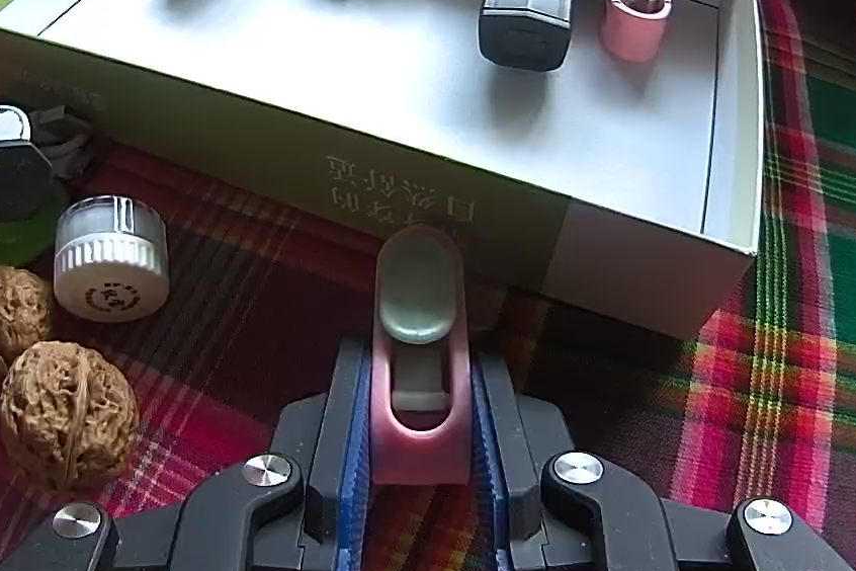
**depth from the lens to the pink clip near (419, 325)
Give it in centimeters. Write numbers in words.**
Eleven centimetres.

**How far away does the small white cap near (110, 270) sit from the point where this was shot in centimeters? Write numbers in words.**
Twelve centimetres.

